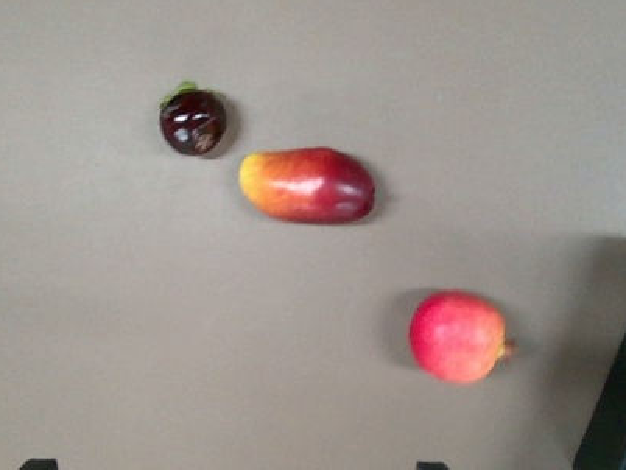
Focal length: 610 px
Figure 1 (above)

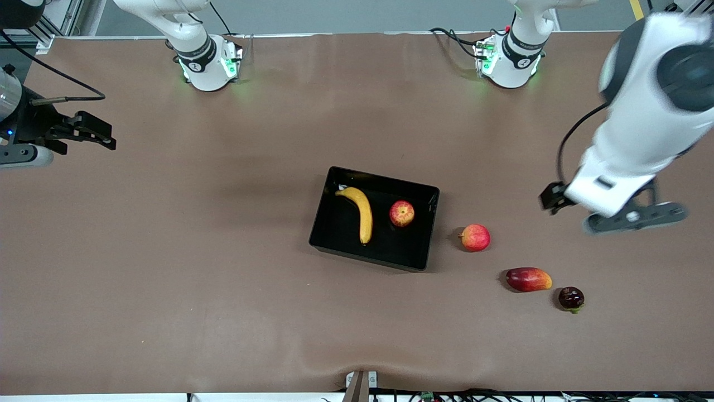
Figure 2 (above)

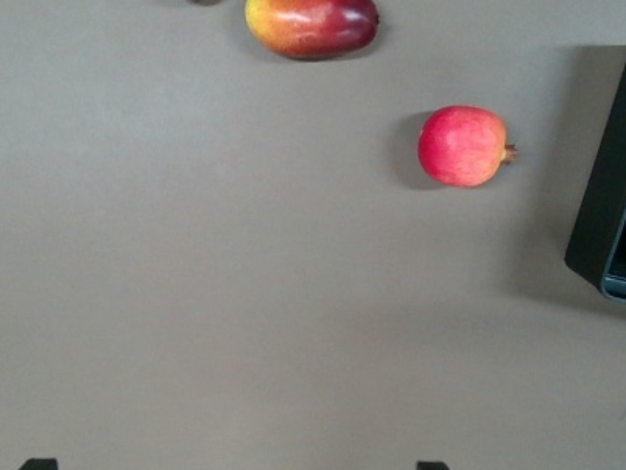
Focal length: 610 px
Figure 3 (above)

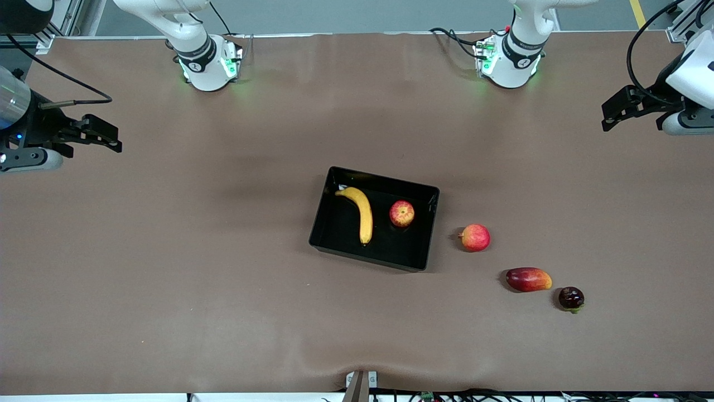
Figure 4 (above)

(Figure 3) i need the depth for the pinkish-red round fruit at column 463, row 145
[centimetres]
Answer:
Approximately 54.4 cm.
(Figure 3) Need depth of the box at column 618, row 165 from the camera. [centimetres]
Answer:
56.0 cm or so.
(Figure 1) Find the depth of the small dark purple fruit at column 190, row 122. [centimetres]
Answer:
Estimated at 53.4 cm.
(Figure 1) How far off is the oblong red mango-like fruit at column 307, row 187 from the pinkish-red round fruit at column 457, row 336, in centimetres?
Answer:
Somewhere around 17.2 cm.
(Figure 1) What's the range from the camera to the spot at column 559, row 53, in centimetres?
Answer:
It's roughly 53.5 cm from the lens.
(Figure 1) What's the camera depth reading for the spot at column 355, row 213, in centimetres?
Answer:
It's about 52.4 cm away.
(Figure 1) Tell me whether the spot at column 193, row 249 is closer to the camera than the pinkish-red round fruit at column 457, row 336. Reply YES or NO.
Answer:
NO
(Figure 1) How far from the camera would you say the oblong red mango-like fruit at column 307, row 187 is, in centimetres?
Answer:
51.2 cm.
